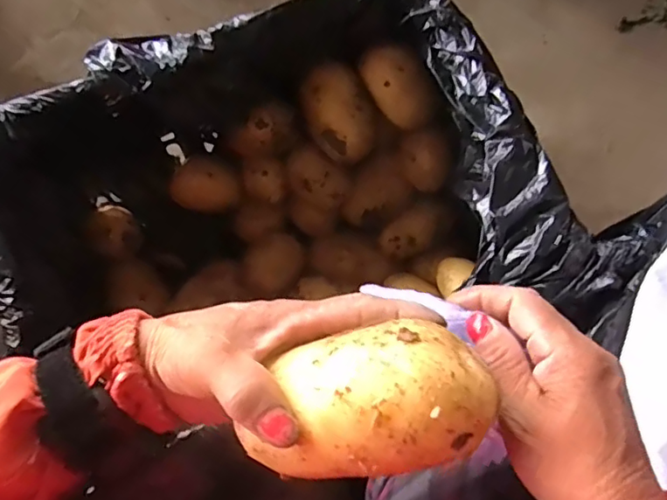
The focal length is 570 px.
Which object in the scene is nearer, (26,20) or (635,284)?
(635,284)

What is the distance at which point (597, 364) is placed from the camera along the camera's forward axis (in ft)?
0.77

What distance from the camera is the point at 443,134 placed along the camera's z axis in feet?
2.08

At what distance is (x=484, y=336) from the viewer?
0.855ft

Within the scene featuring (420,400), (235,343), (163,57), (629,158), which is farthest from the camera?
(629,158)

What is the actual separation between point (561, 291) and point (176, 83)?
404mm

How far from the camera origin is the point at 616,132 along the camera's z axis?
34.74 inches

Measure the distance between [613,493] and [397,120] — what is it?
0.48 meters

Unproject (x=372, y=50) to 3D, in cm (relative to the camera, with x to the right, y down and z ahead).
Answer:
(4.2, -21.2, 60.1)

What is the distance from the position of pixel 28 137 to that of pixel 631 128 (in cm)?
83.5

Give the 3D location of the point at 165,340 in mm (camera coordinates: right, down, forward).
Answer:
(-78, 42, 262)

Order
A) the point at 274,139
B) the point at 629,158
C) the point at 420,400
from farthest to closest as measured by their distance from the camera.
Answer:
the point at 629,158, the point at 274,139, the point at 420,400

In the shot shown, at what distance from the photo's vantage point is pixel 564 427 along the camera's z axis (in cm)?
22.5

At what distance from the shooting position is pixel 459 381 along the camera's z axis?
0.21m

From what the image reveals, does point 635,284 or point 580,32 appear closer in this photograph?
point 635,284

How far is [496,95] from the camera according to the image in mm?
532

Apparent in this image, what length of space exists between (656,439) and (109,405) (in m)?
0.37

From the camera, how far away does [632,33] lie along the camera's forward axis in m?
0.95

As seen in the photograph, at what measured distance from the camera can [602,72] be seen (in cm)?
91.8

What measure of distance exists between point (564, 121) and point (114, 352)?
807 mm

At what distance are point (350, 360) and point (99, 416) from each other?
0.419 ft

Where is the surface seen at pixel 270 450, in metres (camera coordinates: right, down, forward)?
(-0.027, 0.085, 0.241)
